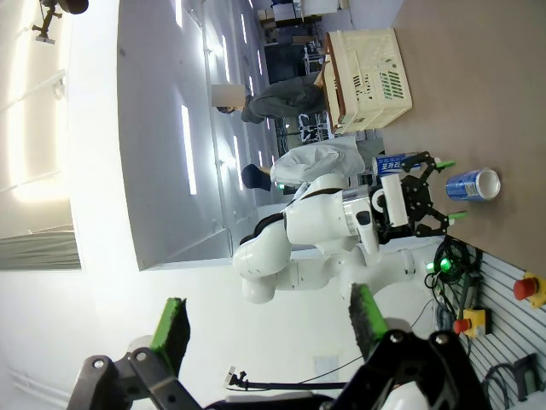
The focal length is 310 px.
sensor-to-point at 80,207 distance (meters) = 2.1
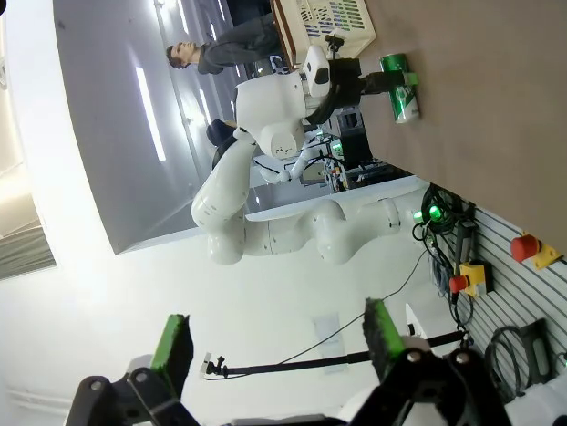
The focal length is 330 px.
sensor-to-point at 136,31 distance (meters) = 2.7
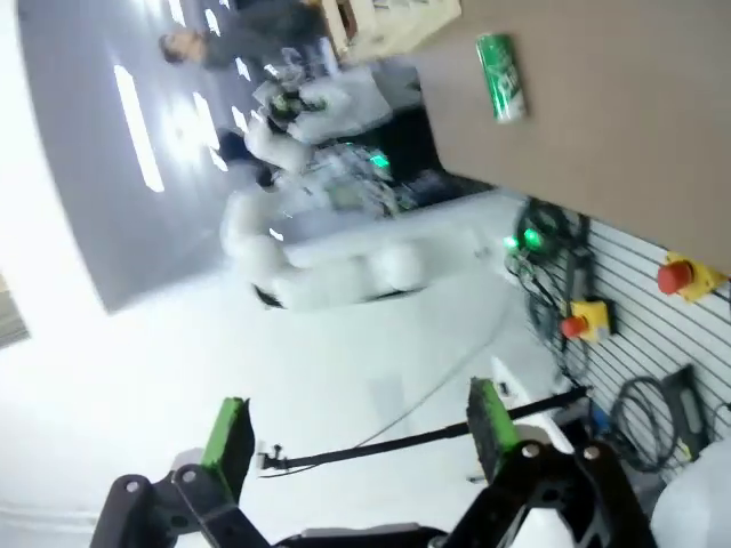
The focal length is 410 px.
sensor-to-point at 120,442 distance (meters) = 2.1
